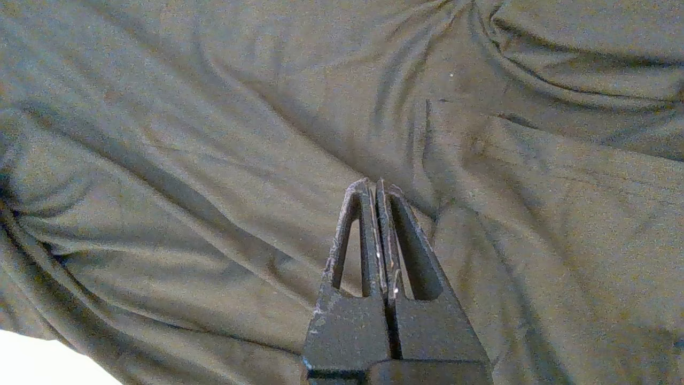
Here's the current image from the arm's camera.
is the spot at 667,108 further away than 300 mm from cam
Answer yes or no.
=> no
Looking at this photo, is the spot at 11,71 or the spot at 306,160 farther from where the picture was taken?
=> the spot at 11,71
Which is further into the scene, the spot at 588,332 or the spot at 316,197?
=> the spot at 316,197
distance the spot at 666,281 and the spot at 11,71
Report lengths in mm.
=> 457 mm
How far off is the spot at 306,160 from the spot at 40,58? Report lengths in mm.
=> 218 mm
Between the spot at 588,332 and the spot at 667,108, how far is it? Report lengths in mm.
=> 128 mm
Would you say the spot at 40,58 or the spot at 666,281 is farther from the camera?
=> the spot at 40,58
